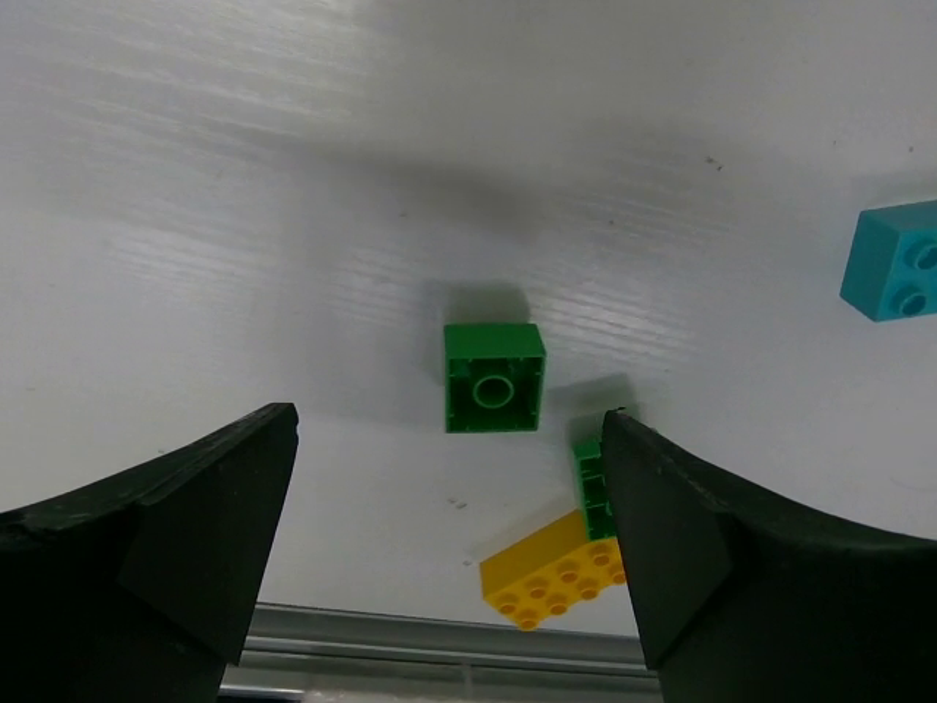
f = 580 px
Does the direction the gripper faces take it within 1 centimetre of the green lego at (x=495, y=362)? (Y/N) N
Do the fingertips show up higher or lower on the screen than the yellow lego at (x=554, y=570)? higher
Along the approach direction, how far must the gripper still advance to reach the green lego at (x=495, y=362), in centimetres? 3.5 centimetres
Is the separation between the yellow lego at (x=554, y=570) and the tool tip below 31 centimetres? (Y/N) Y
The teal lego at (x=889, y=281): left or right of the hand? right
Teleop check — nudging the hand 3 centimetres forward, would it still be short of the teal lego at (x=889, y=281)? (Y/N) Y
